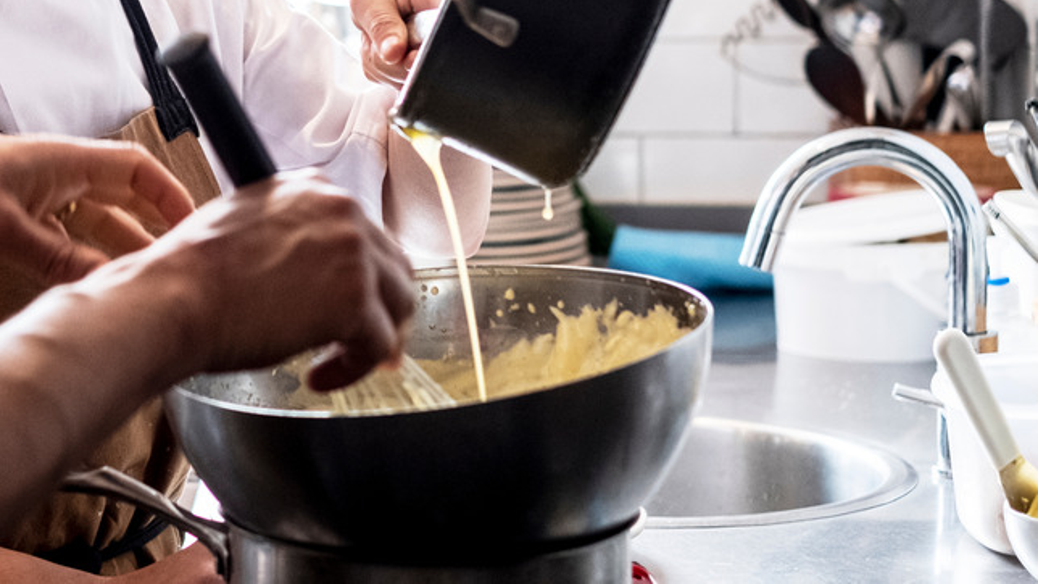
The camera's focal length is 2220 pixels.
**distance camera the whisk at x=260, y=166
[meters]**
1.20m.

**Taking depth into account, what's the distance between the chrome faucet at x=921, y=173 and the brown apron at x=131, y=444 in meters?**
0.66m.

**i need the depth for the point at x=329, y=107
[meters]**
1.89m.

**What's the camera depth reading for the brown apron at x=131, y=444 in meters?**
1.66m.

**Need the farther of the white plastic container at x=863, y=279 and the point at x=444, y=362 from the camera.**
The white plastic container at x=863, y=279.

